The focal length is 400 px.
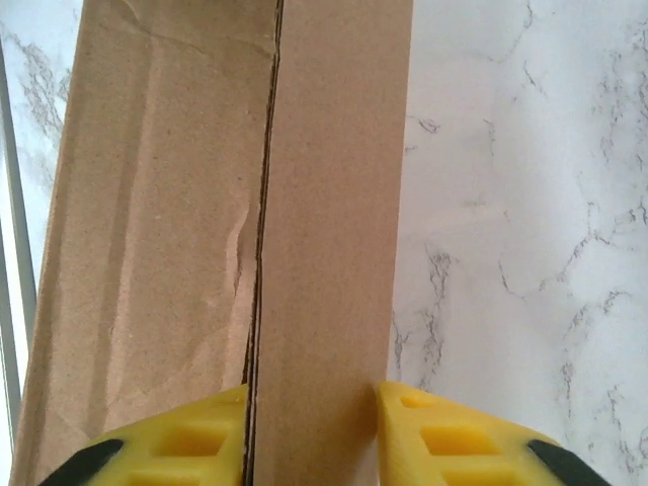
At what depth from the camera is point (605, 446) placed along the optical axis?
22.8 cm

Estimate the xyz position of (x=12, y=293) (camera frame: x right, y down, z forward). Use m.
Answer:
(-0.206, 0.031, 0.261)

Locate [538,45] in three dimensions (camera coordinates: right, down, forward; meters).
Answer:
(0.138, -0.129, 0.253)

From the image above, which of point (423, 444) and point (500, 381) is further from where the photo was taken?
point (500, 381)

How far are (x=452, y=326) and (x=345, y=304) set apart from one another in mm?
176

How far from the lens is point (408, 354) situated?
0.790 ft

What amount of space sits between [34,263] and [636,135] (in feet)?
1.291

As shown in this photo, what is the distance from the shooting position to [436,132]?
25.2 cm

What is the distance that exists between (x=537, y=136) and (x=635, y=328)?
0.423ft

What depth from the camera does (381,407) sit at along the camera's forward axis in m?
0.078

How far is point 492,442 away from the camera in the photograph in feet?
0.210

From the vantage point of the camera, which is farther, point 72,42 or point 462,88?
point 72,42

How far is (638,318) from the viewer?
0.766ft

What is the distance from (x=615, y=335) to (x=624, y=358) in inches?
0.55

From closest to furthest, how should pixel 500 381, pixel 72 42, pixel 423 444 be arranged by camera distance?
pixel 423 444
pixel 500 381
pixel 72 42

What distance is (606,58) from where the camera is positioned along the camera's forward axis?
0.249 m

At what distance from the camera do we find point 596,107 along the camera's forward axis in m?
0.247

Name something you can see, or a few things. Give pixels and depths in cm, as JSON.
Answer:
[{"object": "narrow cardboard strip", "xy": [329, 203], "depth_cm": 8.5}]
